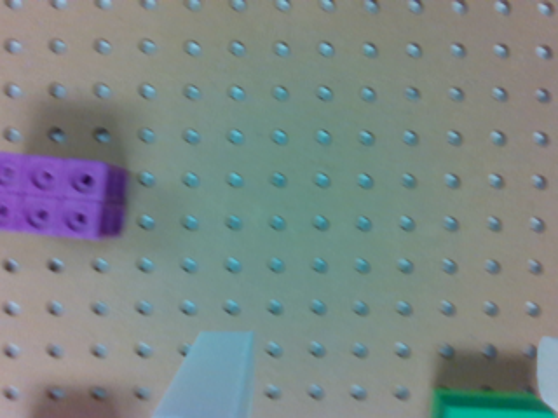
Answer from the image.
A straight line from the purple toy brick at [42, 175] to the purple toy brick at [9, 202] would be two centimetres long.
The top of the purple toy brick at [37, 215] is three centimetres above the work surface.
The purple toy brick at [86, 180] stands three centimetres high.
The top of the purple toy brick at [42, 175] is three centimetres above the work surface.
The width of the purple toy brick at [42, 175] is two centimetres.
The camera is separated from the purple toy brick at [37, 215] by twenty-seven centimetres.
